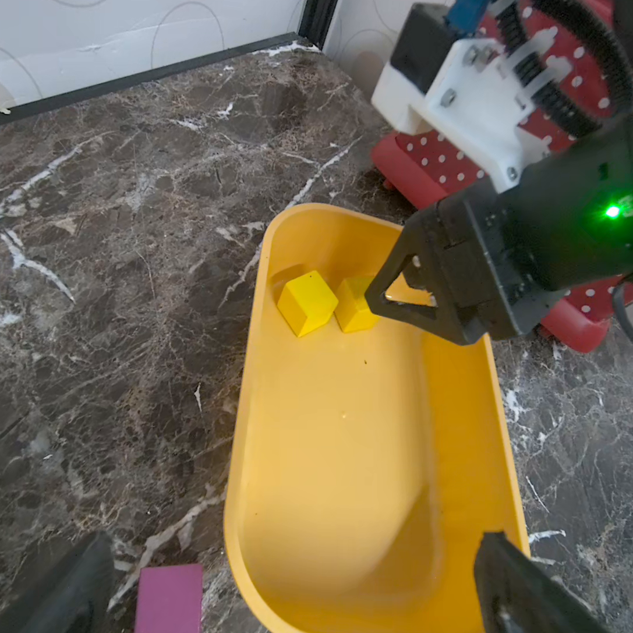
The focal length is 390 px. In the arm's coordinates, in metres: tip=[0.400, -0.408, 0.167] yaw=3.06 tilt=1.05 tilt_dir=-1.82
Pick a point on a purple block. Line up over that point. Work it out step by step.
Purple block: pixel (169, 605)
Spot straight below the gripper: (237, 568)
Gap right in the picture ≈ -0.025 m
Gap up in the picture ≈ -0.013 m
Picture right, in the arm's axes = (cos(yaw), sin(yaw)) = (cos(3.06), sin(3.06)) = (-0.997, 0.082)
Picture up, in the arm's axes = (-sin(yaw), cos(yaw)) = (-0.082, -0.997)
Move = gap right × picture right + gap up × picture up = -0.025 × (-0.997, 0.082) + (-0.013) × (-0.082, -0.997) = (0.026, 0.011) m
New position = tip + move = (0.400, -0.408) + (0.026, 0.011) = (0.426, -0.397) m
Length of the move = √(0.026² + 0.011²) = 0.028 m
Lined up before moving (within 0.02 m)? 0.028 ≥ 0.02, so no
